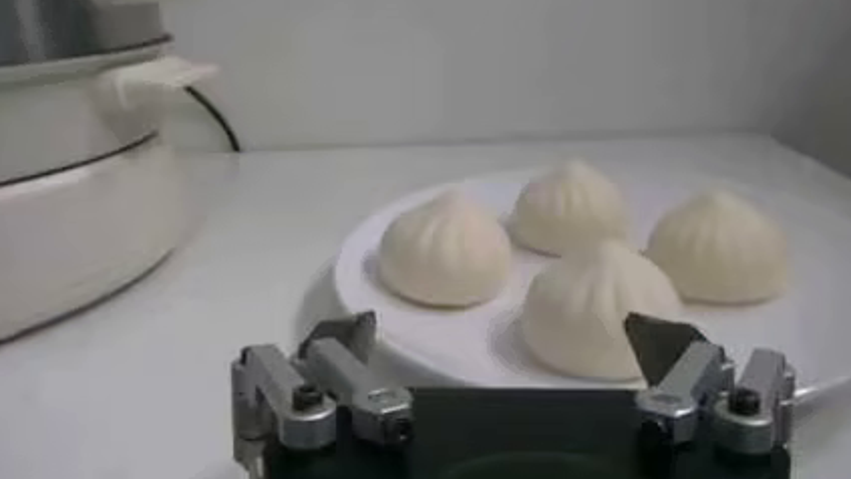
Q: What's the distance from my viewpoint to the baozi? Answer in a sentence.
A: The depth of the baozi is 35.9 cm.
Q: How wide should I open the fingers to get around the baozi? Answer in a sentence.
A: A gripper closing on the baozi needs an opening of about 7.5 cm.
